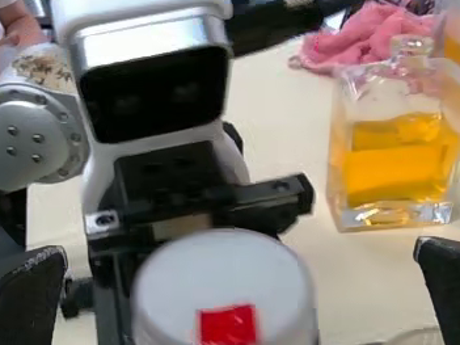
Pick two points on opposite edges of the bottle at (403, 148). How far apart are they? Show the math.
True span ≈ 14.4 cm
Endpoints: (399, 226), (411, 36)
Span in pixels = sqrt((411 - 399)^2 + (226 - 36)^2) = 190 px
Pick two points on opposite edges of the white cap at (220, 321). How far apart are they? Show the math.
True span ≈ 3.5 cm
Endpoints: (133, 321), (316, 321)
Span in pixels = 316 - 133 = 183 px
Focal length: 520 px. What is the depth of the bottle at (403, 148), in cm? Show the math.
Depth = focal length * true span / span in pixels = 520 * 14.4 / 190 = 39.4 cm
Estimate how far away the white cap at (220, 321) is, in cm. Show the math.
Depth = focal length * true span / span in pixels = 520 * 3.5 / 183 = 9.9 cm
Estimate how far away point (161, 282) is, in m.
0.099
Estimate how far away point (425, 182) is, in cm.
39.1
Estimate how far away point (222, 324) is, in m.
0.090
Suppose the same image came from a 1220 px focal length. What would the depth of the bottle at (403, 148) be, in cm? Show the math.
Depth = focal length * true span / span in pixels = 1220 * 14.4 / 190 = 92.5 cm
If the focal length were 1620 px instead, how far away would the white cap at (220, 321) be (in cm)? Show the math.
Depth = focal length * true span / span in pixels = 1620 * 3.5 / 183 = 31.0 cm
